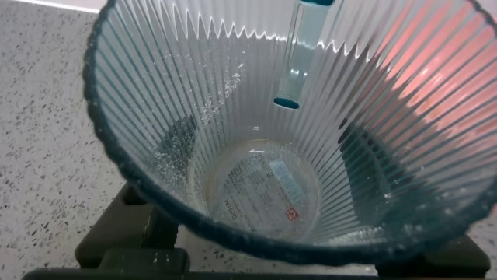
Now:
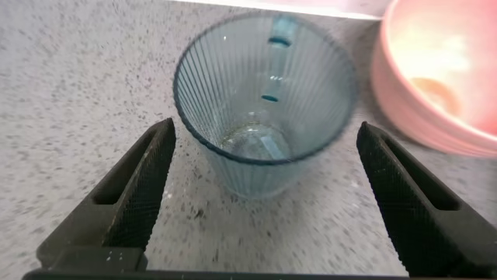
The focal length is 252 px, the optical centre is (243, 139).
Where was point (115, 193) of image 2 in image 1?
on the gripper
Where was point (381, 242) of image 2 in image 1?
out of view
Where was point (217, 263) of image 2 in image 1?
out of view
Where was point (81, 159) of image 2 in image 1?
[37, 195]
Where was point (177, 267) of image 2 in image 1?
out of view
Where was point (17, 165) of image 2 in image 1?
out of view
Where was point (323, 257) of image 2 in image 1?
out of view
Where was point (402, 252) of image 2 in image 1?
on the gripper
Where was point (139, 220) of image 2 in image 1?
on the gripper
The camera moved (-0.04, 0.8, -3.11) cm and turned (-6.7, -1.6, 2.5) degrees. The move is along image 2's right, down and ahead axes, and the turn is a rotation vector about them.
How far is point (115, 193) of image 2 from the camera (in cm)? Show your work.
In image 1: it moves with the camera, so can't triangulate
Depth by eye ≈ 8.1 cm
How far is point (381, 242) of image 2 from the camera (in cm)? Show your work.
In image 1: out of view, so can't triangulate
Depth by eye ≈ 18.4 cm
